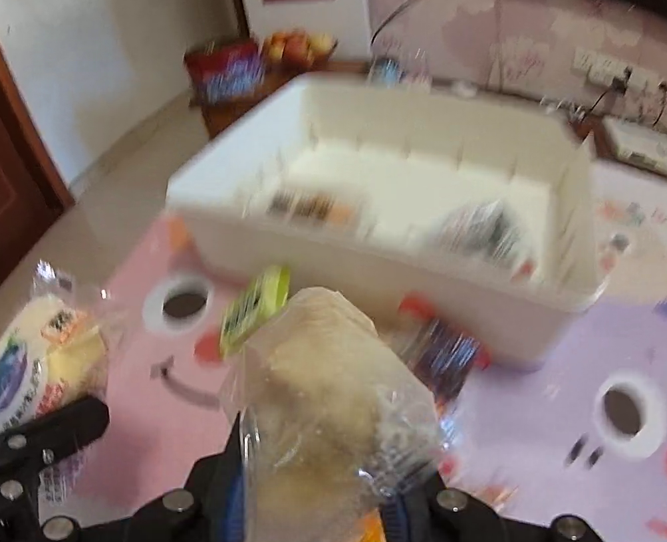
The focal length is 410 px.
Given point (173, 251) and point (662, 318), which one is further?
point (173, 251)

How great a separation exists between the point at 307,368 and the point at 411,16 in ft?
4.970

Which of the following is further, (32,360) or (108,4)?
(108,4)

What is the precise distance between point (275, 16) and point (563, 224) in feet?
4.564

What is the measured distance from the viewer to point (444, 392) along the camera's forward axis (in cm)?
22.4

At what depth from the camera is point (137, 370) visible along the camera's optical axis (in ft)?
0.942

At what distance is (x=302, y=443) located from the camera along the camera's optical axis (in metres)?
0.087

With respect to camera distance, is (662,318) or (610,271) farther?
(610,271)

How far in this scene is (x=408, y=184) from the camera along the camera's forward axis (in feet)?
1.358

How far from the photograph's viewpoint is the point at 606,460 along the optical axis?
20.0cm

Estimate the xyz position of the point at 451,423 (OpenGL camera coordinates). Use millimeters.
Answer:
(76, -94, -236)

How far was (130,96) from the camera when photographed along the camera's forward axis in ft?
6.769

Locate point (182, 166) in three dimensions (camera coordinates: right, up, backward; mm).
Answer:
(-736, 532, -1877)

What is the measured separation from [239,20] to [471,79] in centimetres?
213.5

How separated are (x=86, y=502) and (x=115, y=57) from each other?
7.880ft

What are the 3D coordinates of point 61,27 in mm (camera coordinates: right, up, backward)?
(-1338, 1301, -1452)

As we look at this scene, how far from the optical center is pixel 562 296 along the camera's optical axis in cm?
19.1

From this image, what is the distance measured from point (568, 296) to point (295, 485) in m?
0.173

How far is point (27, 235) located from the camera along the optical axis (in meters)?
1.688

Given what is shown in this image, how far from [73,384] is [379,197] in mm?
332

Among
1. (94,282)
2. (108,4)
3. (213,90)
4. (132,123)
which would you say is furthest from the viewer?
(132,123)

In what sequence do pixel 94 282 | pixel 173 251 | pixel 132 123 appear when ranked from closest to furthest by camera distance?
pixel 173 251 → pixel 94 282 → pixel 132 123

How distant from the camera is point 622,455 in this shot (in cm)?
19.9
